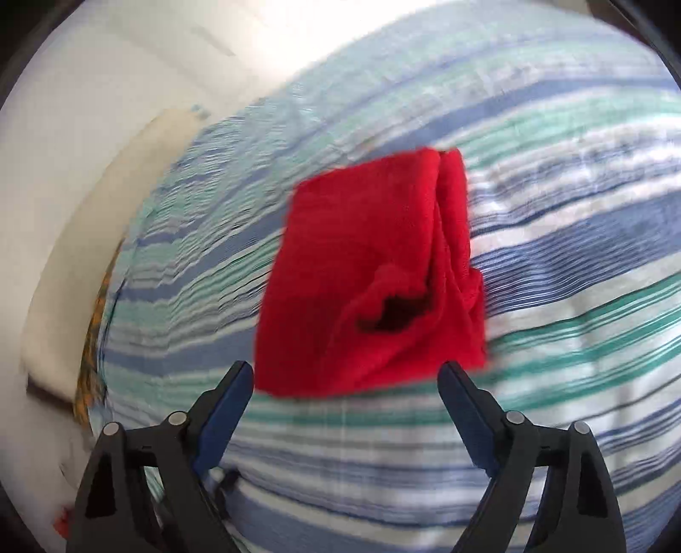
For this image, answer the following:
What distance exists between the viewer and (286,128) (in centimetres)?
56.7

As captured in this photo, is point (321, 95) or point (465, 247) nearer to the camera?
point (465, 247)

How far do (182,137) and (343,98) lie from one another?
121.3 cm

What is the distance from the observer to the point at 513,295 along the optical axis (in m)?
0.137

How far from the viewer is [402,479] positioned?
0.419 feet

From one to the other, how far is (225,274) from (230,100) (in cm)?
213.1

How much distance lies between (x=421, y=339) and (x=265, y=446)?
15.8 cm

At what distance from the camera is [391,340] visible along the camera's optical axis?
15.8cm

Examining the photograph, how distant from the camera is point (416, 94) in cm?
28.9

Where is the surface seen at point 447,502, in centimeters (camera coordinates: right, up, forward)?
(5.7, -11.5, 10.0)

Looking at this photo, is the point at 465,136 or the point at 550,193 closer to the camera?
the point at 550,193

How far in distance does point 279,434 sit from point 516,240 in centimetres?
23.1

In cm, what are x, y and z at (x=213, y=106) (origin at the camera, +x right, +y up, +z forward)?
(-110.4, 157.6, 161.9)

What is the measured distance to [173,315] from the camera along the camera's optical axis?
18.22 inches

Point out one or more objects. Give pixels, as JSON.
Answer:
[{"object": "red garment", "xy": [366, 272]}]

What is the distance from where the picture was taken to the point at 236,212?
0.470 m

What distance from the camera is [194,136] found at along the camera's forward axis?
3.837 feet

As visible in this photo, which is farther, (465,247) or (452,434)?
(465,247)
